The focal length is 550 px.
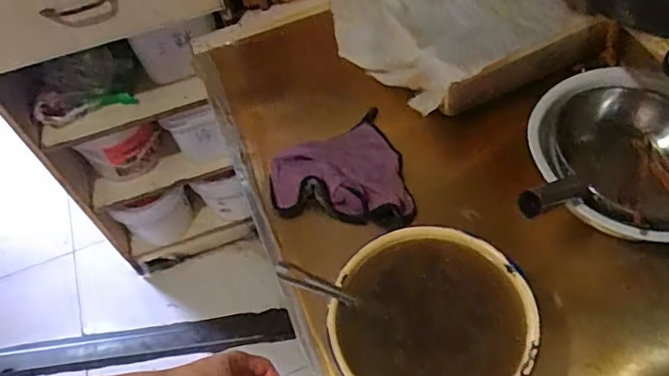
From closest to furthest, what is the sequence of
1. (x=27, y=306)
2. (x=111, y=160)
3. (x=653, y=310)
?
(x=653, y=310) < (x=111, y=160) < (x=27, y=306)

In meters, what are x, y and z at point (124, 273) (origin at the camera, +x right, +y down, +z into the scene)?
(-0.653, 0.267, 1.742)

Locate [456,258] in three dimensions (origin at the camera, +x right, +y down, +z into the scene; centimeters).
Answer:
(13.3, 7.7, 60.5)

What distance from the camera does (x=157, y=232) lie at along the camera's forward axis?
1549 millimetres

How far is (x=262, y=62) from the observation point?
3.282 ft

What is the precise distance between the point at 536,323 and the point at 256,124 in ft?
2.086

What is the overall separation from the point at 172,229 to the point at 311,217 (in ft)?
2.900

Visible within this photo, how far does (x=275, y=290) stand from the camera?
1.661m

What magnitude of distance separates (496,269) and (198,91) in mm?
873

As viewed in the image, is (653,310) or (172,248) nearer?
(653,310)

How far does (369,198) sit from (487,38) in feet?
1.346

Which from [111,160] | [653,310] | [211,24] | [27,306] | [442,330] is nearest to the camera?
[442,330]

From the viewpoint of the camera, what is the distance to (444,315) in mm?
578

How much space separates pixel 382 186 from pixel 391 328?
0.262 metres

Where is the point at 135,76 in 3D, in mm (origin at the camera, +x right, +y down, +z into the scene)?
(-444, -248, 1242)

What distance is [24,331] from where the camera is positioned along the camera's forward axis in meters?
1.715

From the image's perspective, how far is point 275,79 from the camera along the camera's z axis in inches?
39.56

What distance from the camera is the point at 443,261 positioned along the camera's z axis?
605 mm

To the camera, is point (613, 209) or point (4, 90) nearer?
point (613, 209)

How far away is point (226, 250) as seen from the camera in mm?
1715

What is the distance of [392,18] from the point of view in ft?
3.215

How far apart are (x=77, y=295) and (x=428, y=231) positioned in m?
1.462

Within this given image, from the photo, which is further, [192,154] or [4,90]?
[192,154]
